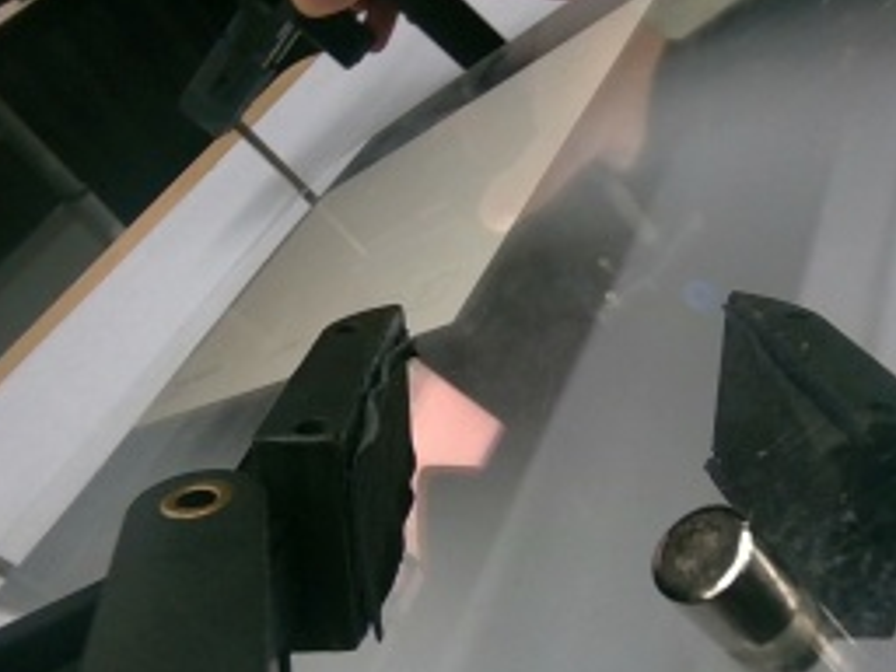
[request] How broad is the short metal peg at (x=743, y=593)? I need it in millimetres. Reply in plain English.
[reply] That'd be about 11 millimeters.
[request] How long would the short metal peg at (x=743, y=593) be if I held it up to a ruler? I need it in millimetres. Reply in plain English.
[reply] 22 millimeters end to end.
